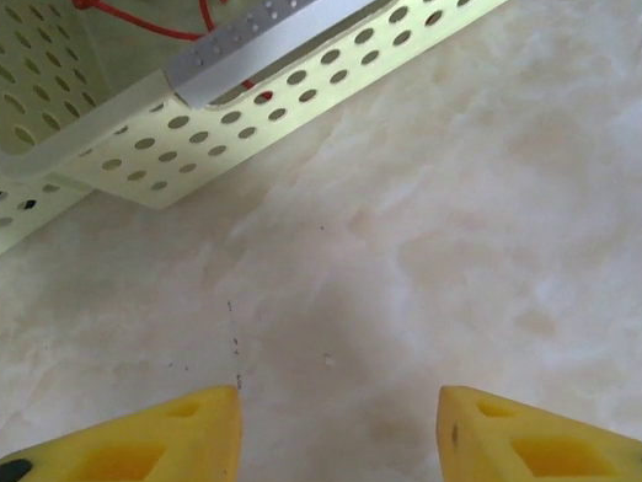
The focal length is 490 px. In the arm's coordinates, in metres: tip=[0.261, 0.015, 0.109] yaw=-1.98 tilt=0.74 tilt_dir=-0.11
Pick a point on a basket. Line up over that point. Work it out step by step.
Basket: pixel (83, 98)
Where the gripper would land: (404, 379)
Offset right in the image ≈ -0.137 m
Offset up in the image ≈ 0.122 m
Image right, in the arm's axes = (cos(yaw), sin(yaw)) = (cos(-1.98), sin(-1.98)) = (-0.398, -0.917)
Image up, in the arm's axes = (-sin(yaw), cos(yaw)) = (0.917, -0.398)
Move = offset right · image right + offset up · image up = -0.137 · (-0.398, -0.917) + 0.122 · (0.917, -0.398) = (0.166, 0.077) m
Target = tip + move = (0.261, 0.015) + (0.166, 0.077) = (0.427, 0.092) m
Distance to move = √(0.166² + 0.077²) = 0.183 m
Lined up before moving (within 0.02 m)? 0.183 ≥ 0.02, so no
